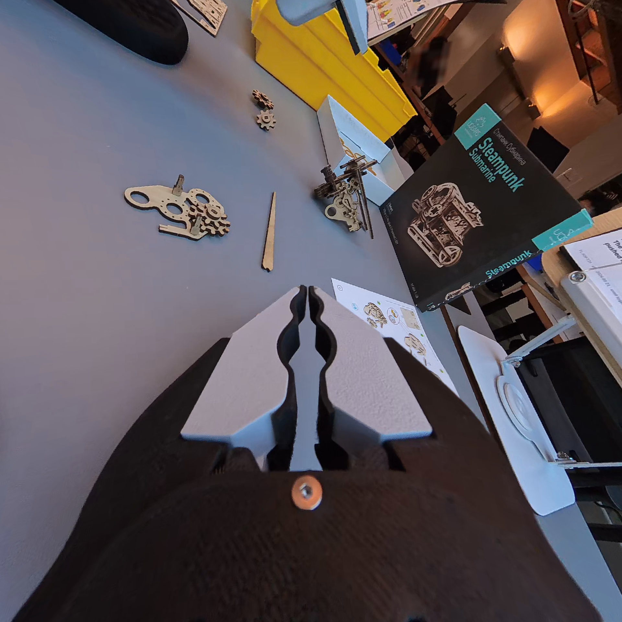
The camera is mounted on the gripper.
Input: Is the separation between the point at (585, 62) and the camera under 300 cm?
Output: no
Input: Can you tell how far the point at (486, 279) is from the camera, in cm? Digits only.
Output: 27.9
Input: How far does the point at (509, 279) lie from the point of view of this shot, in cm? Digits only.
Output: 219.4
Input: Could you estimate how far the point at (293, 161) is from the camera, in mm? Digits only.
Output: 322
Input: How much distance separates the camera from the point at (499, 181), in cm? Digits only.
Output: 28.0
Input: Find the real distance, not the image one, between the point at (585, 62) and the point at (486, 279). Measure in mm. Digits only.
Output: 7446
